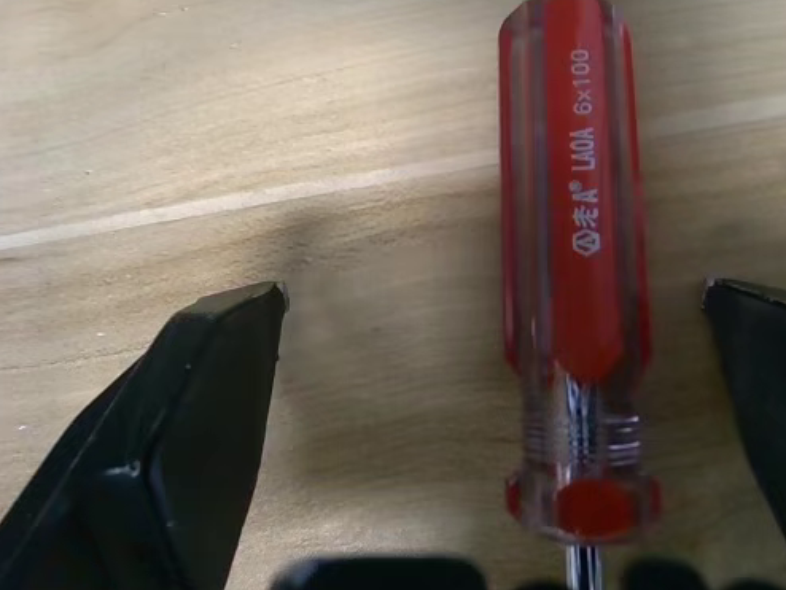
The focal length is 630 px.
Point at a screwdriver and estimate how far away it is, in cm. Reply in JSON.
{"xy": [581, 492], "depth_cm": 8.4}
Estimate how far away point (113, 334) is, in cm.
11.7
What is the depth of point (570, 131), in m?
0.095
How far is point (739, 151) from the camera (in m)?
0.110
